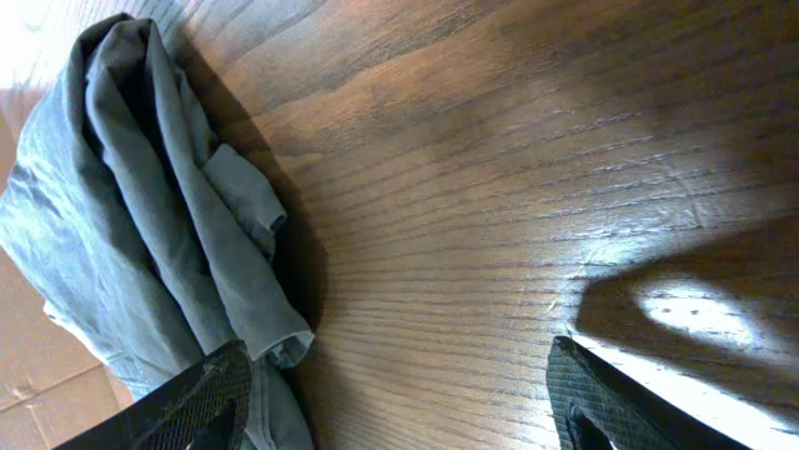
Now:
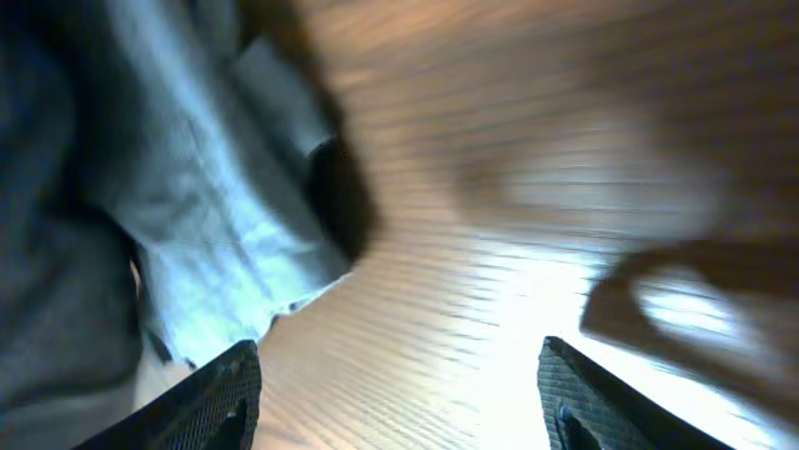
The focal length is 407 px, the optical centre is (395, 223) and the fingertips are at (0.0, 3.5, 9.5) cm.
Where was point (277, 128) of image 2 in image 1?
[242, 211]
